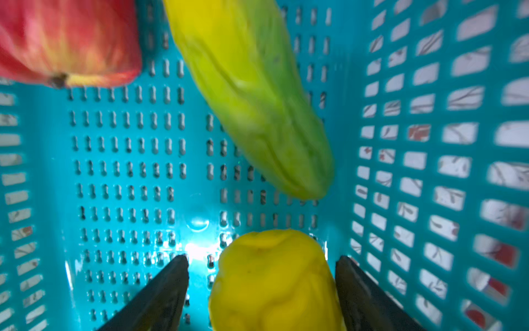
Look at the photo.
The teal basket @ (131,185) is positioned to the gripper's left.
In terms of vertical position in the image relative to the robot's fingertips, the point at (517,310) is further down.
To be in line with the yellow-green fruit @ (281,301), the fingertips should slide 0.4 inches right.
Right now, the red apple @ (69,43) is 4.7 inches from the gripper tips.
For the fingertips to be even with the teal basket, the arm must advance 1.9 inches.
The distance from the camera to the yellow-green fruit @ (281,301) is 3.1 inches.
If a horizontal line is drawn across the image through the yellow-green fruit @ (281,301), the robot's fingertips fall above it.
